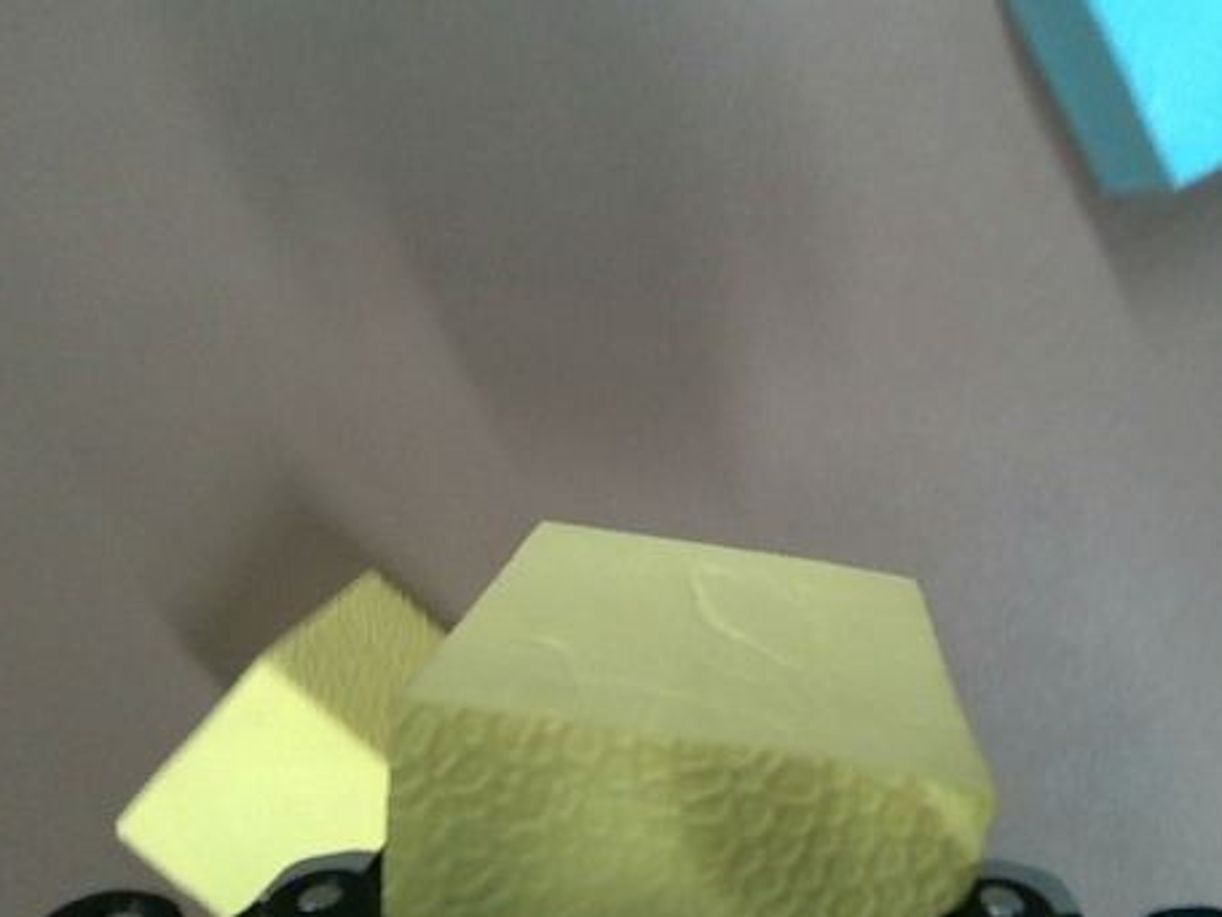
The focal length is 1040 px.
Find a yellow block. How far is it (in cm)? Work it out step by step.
Pixel: (695, 797)
Opposite edges: (392, 799), (992, 799)
Apparent size = 992 - 392 = 600 px
Physical size ≈ 6.0 cm
Depth = focal length × physical size / apparent size = 1040 × 6.0 / 600 = 10.4 cm
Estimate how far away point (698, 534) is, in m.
0.283
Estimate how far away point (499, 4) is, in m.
0.257
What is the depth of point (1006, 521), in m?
0.275
